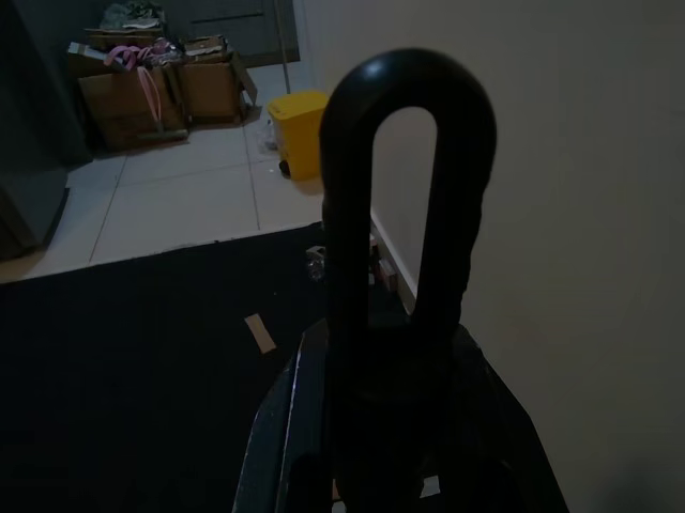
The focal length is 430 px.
<question>Seen from the camera, which is farther off, point (x=260, y=319) or point (x=270, y=429)? Tell me briefly.</question>
<answer>Point (x=260, y=319) is further away.</answer>
<question>How far is point (x=468, y=350) from me, looking through this camera? Give it in inches. Tell me briefly.</question>
<answer>The depth is 3 inches.</answer>
<question>From the camera, how far is point (x=245, y=339)? Give it in inches. Tell me briefly.</question>
<answer>Around 41 inches.</answer>
